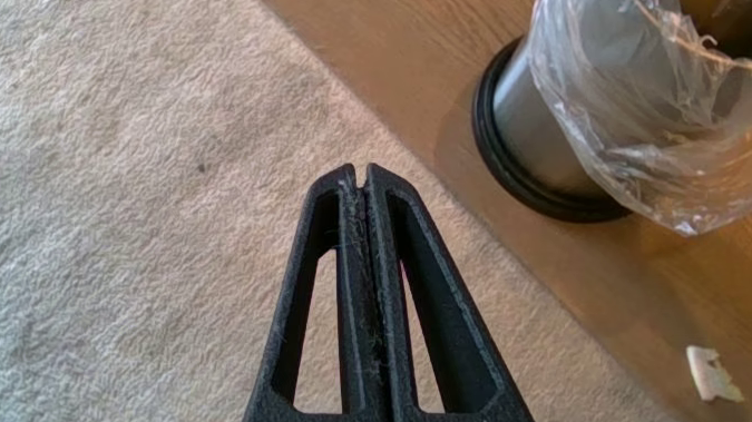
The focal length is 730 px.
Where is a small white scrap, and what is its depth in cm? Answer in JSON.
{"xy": [715, 386], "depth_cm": 74.0}
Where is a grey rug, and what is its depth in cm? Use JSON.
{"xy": [47, 125], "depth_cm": 80.3}
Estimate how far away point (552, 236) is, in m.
0.79
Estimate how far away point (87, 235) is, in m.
0.77
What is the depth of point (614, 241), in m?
0.79
